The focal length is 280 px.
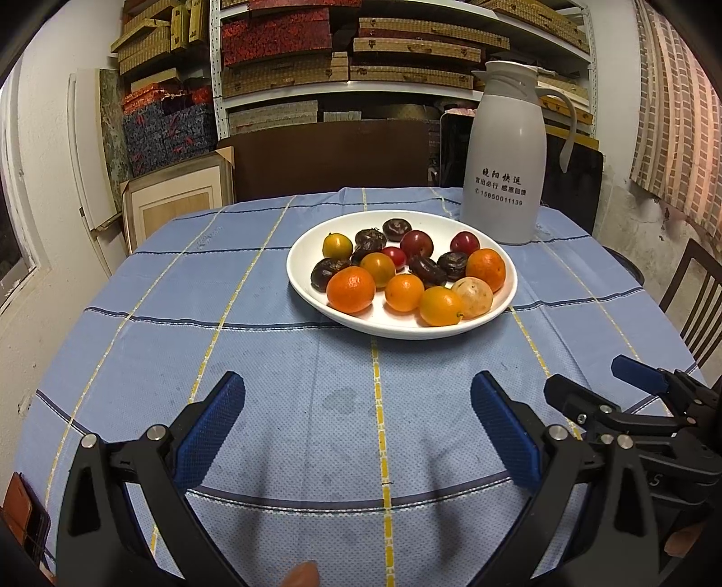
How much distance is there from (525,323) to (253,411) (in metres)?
0.274

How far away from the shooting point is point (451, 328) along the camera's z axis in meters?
0.204

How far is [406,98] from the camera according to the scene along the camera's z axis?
995 millimetres

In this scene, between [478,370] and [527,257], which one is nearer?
[478,370]

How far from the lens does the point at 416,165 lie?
3.508 feet

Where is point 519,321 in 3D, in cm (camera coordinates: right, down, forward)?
(17.3, 2.6, 25.9)

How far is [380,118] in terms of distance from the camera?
1028 millimetres

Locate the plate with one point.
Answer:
(401,323)

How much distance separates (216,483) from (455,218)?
50.9 centimetres

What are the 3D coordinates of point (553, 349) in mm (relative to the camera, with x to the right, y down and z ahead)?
(196, 52, 224)

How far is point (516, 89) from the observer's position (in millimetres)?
268

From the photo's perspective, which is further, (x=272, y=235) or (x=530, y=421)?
(x=272, y=235)

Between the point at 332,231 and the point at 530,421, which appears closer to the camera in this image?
the point at 530,421

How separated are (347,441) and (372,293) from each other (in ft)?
0.431

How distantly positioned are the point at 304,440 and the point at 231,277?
243 millimetres

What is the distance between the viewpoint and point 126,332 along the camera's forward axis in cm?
25.6

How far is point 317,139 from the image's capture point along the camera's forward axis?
99.0 centimetres

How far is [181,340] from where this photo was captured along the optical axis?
0.821 ft
